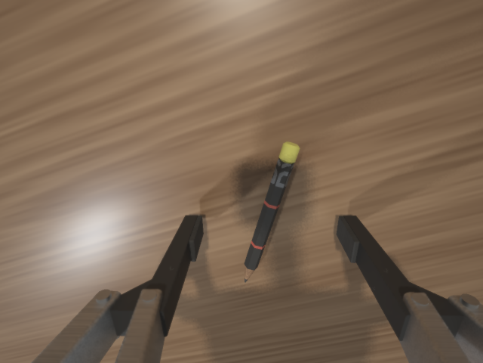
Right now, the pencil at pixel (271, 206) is 11 millimetres from the gripper tips.
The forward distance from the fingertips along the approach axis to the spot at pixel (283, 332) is 7 millimetres.
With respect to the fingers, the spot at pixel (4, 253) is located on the left.
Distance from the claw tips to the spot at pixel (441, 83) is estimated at 100 millimetres.
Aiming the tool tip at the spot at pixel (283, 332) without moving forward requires 13 millimetres right and 88 millimetres down.
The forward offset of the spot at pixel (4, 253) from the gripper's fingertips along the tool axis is 9 millimetres.
